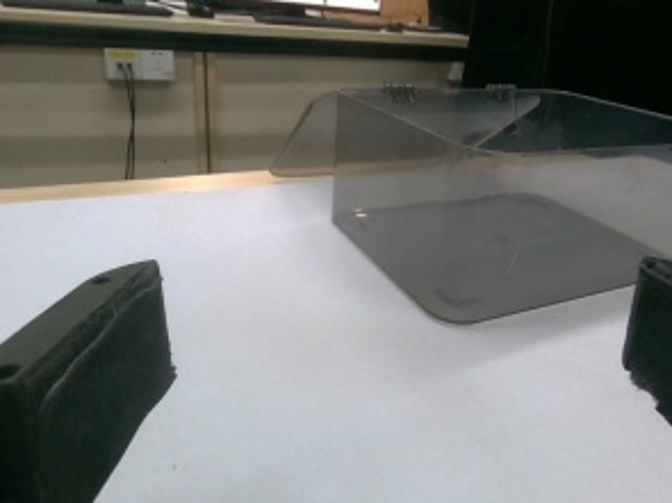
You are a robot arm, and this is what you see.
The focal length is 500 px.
Is the surface at (308, 419) more than 10 centimeters from where the picture was taken? Answer: yes
For this image, determine the depth of the surface at (570, 458). I need it in centimetres. Answer: around 19.6 centimeters
Can you tell me which is farther away, the surface at (623, 294) or the surface at (627, 171)? Answer: the surface at (623, 294)
What distance separates the surface at (235, 294) from the camera (centimetres)? Answer: around 28.2 centimeters
